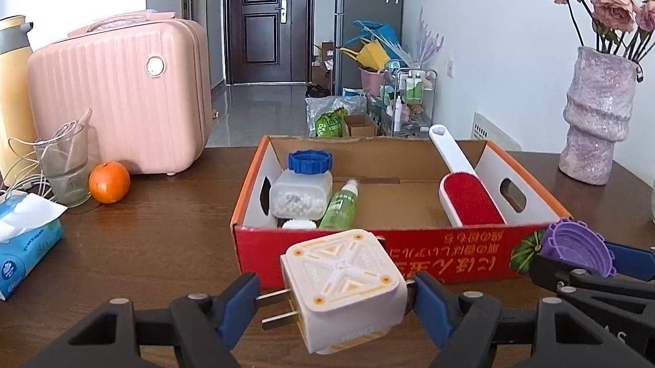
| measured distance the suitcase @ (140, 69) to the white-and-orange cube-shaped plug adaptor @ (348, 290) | 18.2 inches |
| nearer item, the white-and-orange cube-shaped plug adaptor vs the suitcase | the white-and-orange cube-shaped plug adaptor |
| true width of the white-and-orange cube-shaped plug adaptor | 1.7 inches |
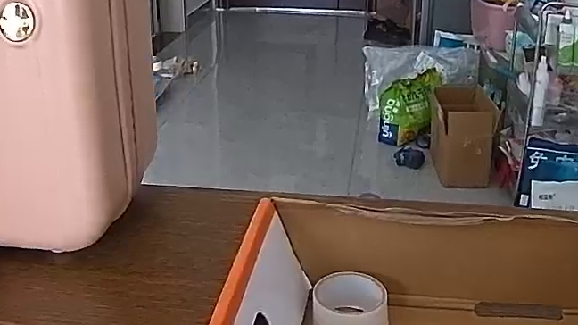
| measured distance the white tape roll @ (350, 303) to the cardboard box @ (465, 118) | 72.6 inches |
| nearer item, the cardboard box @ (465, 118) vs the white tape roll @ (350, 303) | the white tape roll |
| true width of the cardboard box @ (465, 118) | 8.7 inches |
